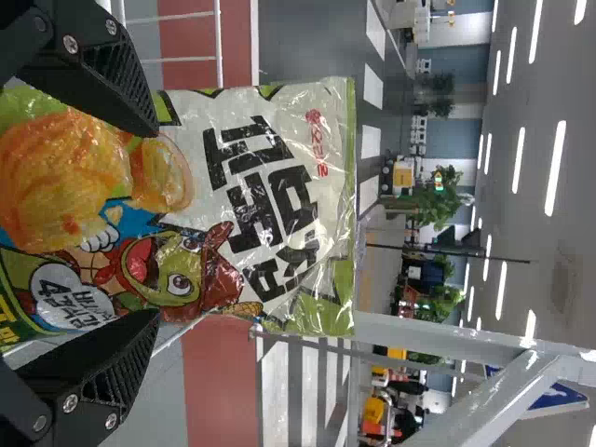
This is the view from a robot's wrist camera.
- camera range to the bag at (269, 206): 18.1 cm.
- depth to the spot at (230, 297): 17.7 cm.
- camera-to-spot at (278, 326) distance: 18.6 cm.
